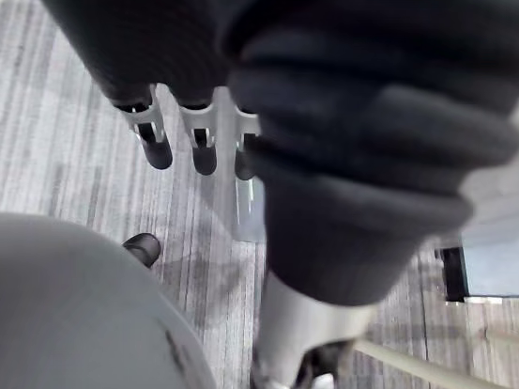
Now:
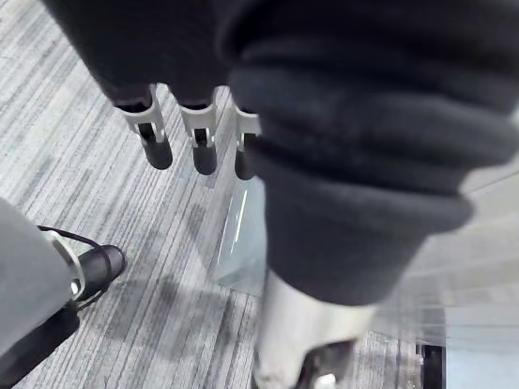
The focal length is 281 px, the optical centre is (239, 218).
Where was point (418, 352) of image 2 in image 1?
[437, 257]
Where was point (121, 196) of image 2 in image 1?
[135, 184]
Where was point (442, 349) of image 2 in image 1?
[459, 249]
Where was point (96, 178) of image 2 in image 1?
[107, 172]
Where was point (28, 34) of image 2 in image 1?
out of view
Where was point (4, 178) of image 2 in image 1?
[27, 194]
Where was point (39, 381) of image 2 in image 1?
hidden
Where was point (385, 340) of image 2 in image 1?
hidden
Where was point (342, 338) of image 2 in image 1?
on the gripper
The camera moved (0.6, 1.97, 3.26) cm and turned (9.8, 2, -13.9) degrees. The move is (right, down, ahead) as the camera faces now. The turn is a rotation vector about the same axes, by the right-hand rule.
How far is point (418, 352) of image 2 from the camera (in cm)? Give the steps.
Same point in image 1: (437, 257)
Lens distortion: small
Without the rotation = (437, 257) rotated by (-9.8, -2, 13.9) degrees = (412, 353)
Shift in x = 412 − 418 = -6 px, too small to triangulate
Depth ≈ 63.4 cm
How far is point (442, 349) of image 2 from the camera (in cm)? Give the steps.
Same point in image 1: (459, 249)
Lens distortion: small
Without the rotation = (459, 249) rotated by (-9.8, -2, 13.9) degrees = (434, 350)
Shift in x = 434 − 442 = -8 px, too small to triangulate
Depth ≈ 60.4 cm
